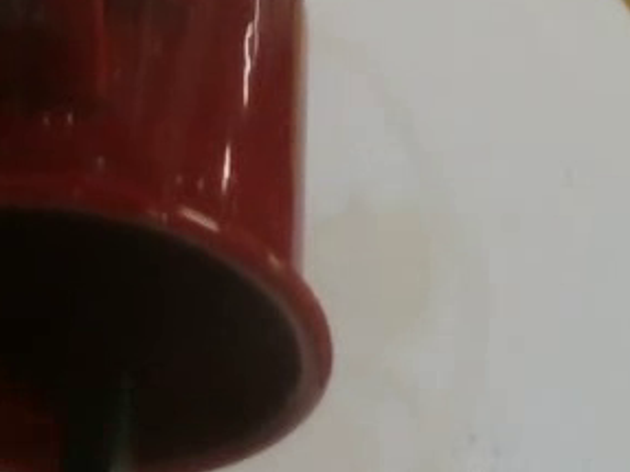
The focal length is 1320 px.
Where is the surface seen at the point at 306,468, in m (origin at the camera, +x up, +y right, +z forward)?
(-0.064, -0.003, 0.369)

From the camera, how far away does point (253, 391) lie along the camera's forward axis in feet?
0.832

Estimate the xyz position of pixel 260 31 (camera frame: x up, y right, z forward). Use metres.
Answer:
(0.037, -0.010, 0.242)

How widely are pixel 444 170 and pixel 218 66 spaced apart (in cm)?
23.2

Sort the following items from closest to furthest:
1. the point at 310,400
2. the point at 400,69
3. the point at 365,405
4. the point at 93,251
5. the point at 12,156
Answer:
the point at 12,156
the point at 310,400
the point at 93,251
the point at 365,405
the point at 400,69

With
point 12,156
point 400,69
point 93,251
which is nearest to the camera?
point 12,156

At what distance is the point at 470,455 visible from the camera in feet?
1.340

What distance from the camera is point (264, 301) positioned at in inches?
9.37

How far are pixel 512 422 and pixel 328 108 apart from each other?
4.49 inches

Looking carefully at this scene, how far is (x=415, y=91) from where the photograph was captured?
1.510 feet

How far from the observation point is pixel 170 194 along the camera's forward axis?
20.9 centimetres

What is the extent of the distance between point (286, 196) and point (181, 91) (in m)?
0.028

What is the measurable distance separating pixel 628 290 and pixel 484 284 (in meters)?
0.070

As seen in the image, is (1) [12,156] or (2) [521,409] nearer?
(1) [12,156]

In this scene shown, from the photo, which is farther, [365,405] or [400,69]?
[400,69]

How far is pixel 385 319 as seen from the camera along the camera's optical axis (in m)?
0.409

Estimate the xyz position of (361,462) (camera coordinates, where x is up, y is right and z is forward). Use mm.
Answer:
(-64, 13, 381)

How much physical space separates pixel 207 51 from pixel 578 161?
29.2cm

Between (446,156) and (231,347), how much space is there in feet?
0.696

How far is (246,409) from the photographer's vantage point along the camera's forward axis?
0.836 ft

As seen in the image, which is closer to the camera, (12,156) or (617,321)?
(12,156)

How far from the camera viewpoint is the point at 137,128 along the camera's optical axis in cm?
21.3

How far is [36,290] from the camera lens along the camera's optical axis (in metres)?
0.277
